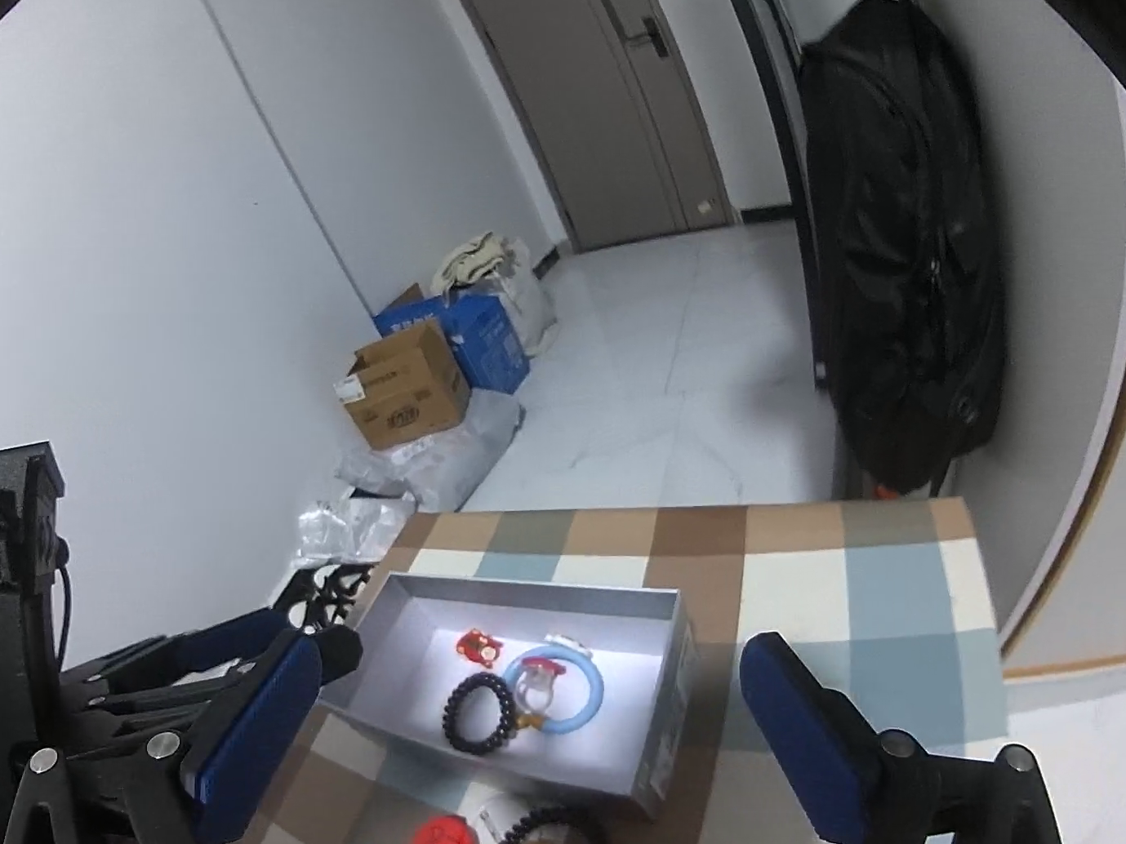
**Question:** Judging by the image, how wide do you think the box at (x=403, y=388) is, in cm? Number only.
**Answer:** 29.1

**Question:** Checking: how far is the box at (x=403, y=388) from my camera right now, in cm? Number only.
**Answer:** 113.3

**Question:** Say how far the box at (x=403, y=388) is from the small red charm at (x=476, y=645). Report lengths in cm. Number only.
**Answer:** 94.0

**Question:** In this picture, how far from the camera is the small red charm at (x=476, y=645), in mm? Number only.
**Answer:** 295

